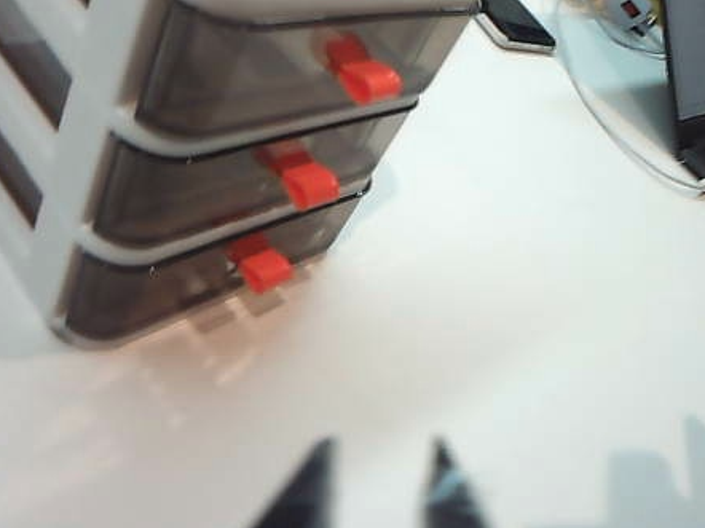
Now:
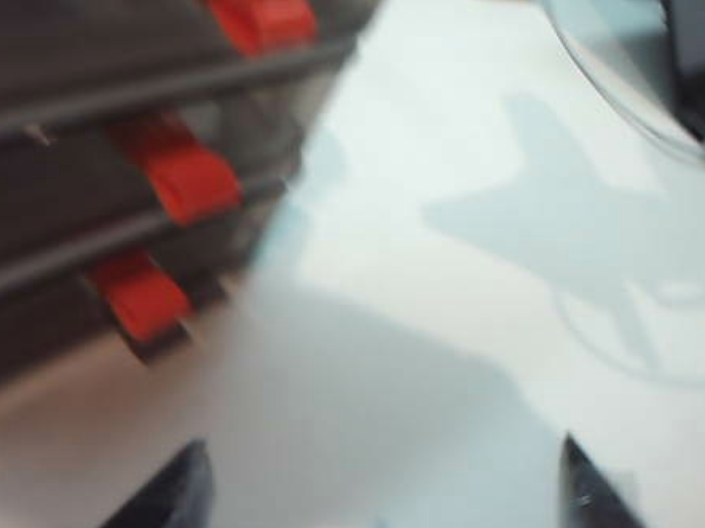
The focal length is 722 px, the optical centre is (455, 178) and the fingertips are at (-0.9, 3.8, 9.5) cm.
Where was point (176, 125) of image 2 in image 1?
[299, 147]
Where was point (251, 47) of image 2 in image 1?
[362, 99]
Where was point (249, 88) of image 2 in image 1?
[340, 128]
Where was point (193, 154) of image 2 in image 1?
[311, 165]
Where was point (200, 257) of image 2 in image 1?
[293, 247]
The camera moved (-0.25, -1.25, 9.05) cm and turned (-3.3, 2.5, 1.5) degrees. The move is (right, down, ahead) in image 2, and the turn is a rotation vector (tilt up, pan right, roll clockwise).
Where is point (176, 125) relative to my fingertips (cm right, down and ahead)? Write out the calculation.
Match in image 1: (299, 147)
Lens distortion: small
With the camera's turn undone = (299, 147) rotated by (3.3, -2.5, -1.5) degrees = (264, 109)
Shift in x = 264 - 176 = 88 px
Pixels from centre = 264 - 455 = -191 px
Depth = (focal length * move right - pixels from centre * move ahead) / shift = (722 * (-0.25) - (-191) * 9.05) / 88 = (-180.5 - (-1728.55)) / 88 = 1548.05 / 88 = 17.6 cm
Right of the camera = (x - centre x) * depth / focal length = (176 - 455) * 17.6 / 722 = -6.8 cm
Down from the camera = (y - centre y) * depth / focal length = (125 - 178) * 17.6 / 722 = -1.3 cm
Offset = (right, down, depth) - fingertips = (-6.8, -1.3, 17.6) - (-0.9, 3.8, 9.5) = (-5.9, -5.1, 8.1) cm
Between the fingers? no
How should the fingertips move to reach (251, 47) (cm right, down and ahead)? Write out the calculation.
Match in image 1: (362, 99)
Lens distortion: small
With the camera's turn undone = (362, 99) rotated by (3.3, -2.5, -1.5) degrees = (326, 59)
Shift in x = 326 - 251 = 75 px
Pixels from centre = 326 - 455 = -129 px
Depth = (focal length * move right - pixels from centre * move ahead) / shift = (722 * (-0.25) - (-129) * 9.05) / 75 = (-180.5 - (-1167.45)) / 75 = 986.95 / 75 = 13.2 cm
Right of the camera = (x - centre x) * depth / focal length = (251 - 455) * 13.2 / 722 = -3.7 cm
Down from the camera = (y - centre y) * depth / focal length = (47 - 178) * 13.2 / 722 = -2.4 cm
Offset = (right, down, depth) - fingertips = (-3.7, -2.4, 13.2) - (-0.9, 3.8, 9.5) = (-2.8, -6.2, 3.7) cm
Between the fingers? no
